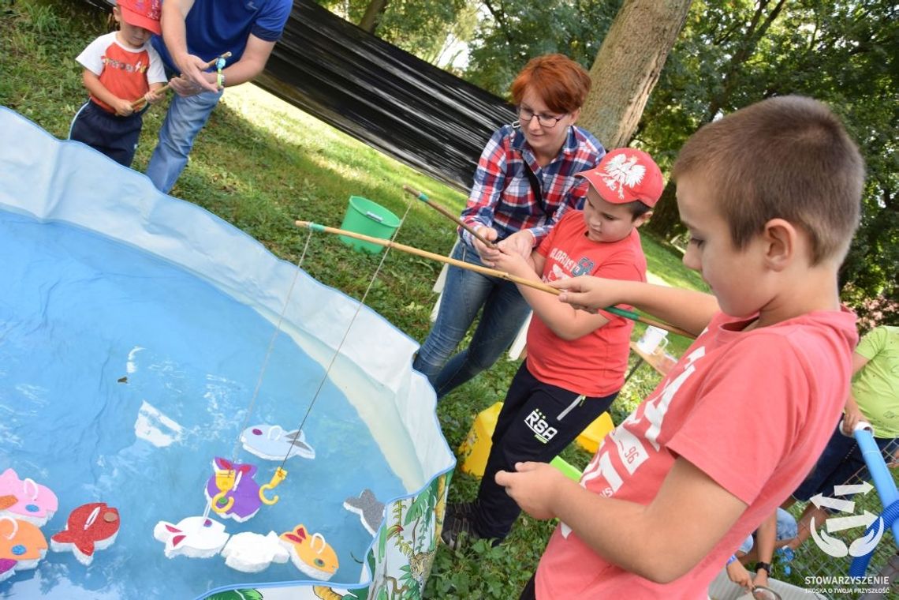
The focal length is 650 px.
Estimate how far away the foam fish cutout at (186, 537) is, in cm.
169.1
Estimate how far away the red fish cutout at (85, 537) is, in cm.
156.4
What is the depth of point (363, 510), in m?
2.094
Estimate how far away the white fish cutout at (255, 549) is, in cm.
173.1
